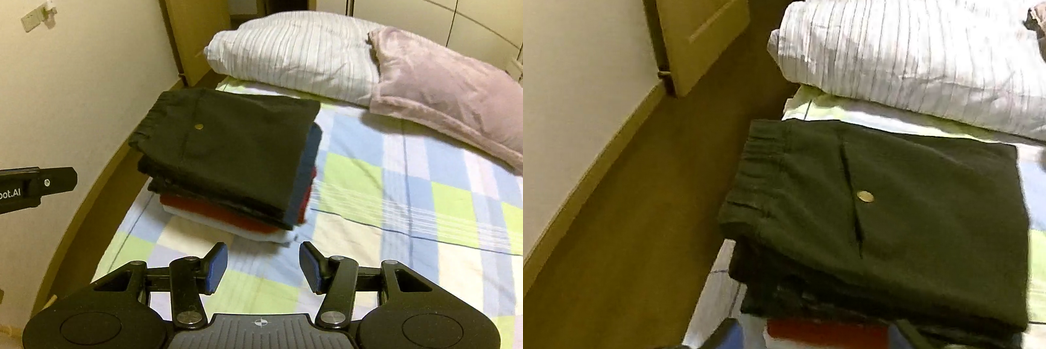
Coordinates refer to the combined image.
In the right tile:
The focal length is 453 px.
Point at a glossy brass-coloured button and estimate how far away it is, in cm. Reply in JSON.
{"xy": [865, 196], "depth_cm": 41.9}
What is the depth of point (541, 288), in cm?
117.6
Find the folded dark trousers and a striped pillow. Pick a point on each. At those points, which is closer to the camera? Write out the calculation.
Folded dark trousers: pixel (909, 221), depth ~ 40.6 cm
Striped pillow: pixel (921, 46), depth ~ 73.3 cm
Compare the depths: 40.6 < 73.3
Closer to the camera: folded dark trousers
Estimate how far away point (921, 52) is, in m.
0.73
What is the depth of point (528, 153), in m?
1.11
